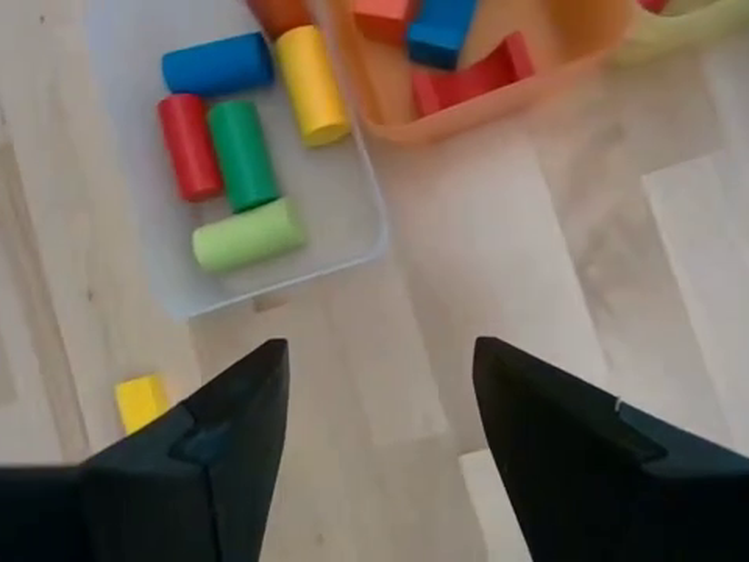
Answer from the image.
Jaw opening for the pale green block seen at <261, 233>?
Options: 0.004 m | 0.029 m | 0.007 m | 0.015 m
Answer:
0.029 m
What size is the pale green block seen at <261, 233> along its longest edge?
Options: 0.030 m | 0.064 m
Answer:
0.064 m
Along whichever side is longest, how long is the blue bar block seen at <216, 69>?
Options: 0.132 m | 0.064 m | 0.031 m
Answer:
0.064 m
